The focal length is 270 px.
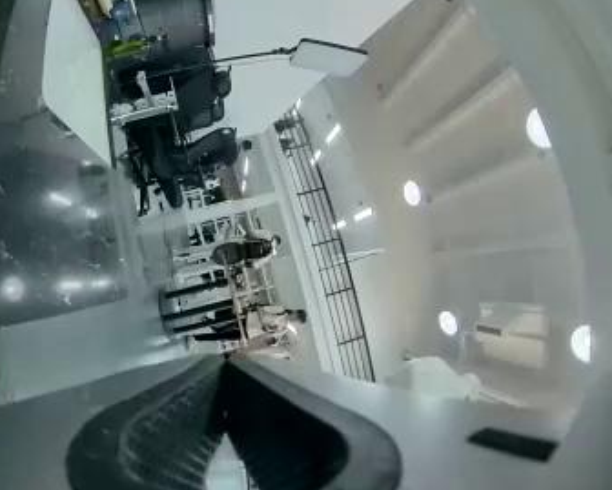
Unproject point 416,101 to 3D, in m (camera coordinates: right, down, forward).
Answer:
(2.997, -3.577, 6.667)

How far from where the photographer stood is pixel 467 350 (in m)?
6.427

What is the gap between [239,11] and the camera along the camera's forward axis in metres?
1.564

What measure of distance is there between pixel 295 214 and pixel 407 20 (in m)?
5.645

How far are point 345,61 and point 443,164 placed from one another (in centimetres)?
619.3

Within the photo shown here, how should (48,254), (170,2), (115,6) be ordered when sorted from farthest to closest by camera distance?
(170,2)
(115,6)
(48,254)

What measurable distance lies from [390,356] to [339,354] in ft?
5.735

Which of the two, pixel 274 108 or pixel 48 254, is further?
pixel 274 108

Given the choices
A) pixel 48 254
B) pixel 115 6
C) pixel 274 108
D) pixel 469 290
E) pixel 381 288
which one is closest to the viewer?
pixel 48 254

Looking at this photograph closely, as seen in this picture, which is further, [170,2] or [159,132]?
[159,132]

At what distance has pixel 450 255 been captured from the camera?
23.703 ft

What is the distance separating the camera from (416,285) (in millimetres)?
7945

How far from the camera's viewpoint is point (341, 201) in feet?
25.904

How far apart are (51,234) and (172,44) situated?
178.8 centimetres

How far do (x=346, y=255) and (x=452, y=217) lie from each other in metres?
2.870

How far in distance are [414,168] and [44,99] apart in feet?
27.309

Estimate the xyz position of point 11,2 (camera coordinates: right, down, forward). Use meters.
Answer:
(-0.364, -0.330, 0.142)

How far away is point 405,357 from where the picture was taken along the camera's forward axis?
808.8 cm

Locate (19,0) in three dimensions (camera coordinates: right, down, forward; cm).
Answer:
(-36.3, -34.1, 15.2)

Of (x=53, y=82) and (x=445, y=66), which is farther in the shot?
(x=445, y=66)

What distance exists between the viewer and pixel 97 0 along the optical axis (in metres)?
0.473

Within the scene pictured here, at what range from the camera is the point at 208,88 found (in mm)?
1880

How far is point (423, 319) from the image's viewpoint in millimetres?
7990
